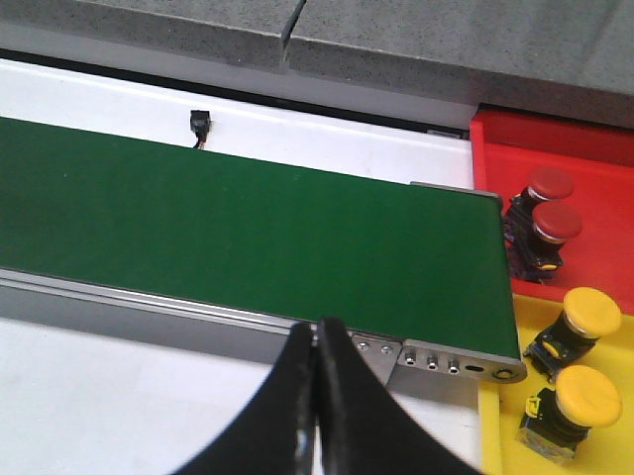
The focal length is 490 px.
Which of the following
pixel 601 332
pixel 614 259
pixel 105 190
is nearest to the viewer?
pixel 601 332

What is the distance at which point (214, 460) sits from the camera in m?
0.063

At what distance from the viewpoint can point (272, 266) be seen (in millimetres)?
348

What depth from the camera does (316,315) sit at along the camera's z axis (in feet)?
1.066

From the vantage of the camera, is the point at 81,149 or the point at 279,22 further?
the point at 279,22

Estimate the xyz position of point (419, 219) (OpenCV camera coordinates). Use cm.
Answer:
(8.4, -0.5, 38.9)

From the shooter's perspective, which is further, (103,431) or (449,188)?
(449,188)

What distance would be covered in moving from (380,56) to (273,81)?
0.134m

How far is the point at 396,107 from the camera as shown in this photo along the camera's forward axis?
0.568 m

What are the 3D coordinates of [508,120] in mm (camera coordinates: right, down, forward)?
(215, -117, 542)

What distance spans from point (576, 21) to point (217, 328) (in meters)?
0.552

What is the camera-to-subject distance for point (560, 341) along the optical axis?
35.2 cm

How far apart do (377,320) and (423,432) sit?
25.8 cm

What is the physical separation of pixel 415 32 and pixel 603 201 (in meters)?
0.268

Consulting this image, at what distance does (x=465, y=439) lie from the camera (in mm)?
346

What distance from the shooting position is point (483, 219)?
1.290 feet

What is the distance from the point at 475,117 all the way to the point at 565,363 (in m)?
0.295

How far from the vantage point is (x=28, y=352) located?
0.366 m

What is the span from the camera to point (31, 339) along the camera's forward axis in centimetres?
37.3

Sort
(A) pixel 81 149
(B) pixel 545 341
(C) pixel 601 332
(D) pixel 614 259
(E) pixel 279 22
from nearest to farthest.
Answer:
1. (C) pixel 601 332
2. (B) pixel 545 341
3. (A) pixel 81 149
4. (D) pixel 614 259
5. (E) pixel 279 22

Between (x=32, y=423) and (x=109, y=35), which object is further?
(x=109, y=35)

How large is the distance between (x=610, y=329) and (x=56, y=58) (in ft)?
2.155

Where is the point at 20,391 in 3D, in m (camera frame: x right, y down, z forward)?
(-0.207, 0.117, 0.347)
